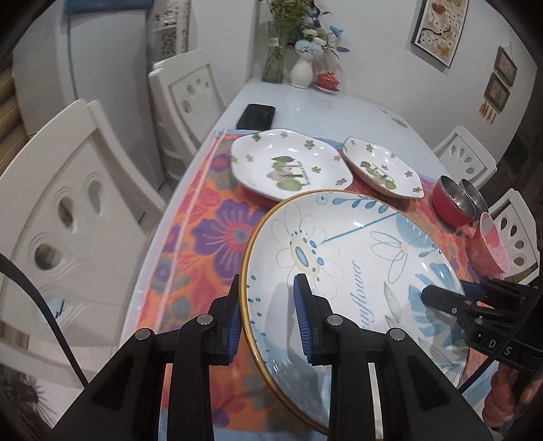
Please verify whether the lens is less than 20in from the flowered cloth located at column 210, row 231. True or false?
true
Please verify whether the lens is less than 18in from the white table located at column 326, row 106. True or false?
false
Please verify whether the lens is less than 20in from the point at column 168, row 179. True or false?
false
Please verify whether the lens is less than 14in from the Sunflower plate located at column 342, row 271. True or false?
true
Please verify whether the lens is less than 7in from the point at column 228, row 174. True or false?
false
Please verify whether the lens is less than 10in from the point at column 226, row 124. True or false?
false
